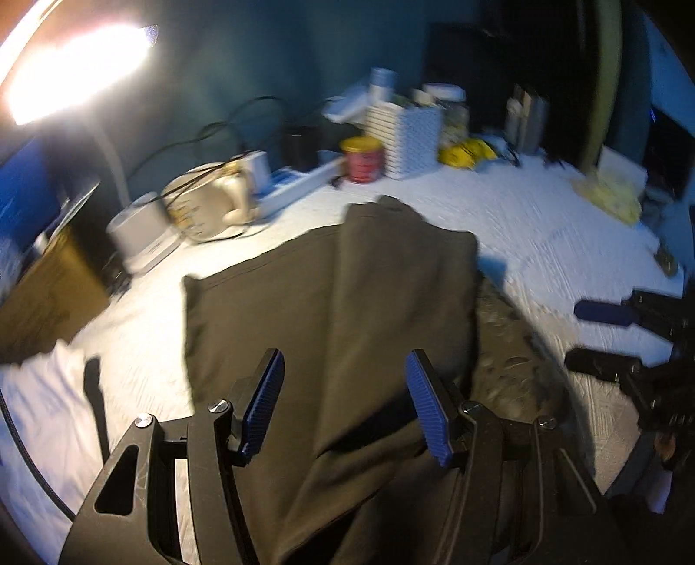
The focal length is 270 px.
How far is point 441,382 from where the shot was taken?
0.294 ft

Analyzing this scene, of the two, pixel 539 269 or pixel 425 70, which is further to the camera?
pixel 425 70

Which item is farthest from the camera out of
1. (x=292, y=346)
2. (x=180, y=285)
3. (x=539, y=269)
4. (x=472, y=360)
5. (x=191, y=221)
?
(x=191, y=221)

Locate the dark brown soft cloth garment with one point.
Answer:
[347,304]

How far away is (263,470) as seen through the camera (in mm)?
143

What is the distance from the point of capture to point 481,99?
0.435 metres

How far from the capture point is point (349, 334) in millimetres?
185

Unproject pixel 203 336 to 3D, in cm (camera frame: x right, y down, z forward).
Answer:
(-13.3, 4.6, 22.3)

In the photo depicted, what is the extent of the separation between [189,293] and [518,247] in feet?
1.245

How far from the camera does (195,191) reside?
0.285 m

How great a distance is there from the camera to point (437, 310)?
0.190 meters

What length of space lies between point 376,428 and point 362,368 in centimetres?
4.0

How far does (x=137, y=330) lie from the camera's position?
0.770 feet

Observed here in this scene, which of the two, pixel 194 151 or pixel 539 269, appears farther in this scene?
pixel 194 151

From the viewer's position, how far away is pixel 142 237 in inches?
12.17

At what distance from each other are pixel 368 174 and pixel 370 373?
311mm

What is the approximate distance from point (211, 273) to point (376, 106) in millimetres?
325

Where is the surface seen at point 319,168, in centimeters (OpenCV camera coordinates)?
(-3.9, -18.3, 38.1)
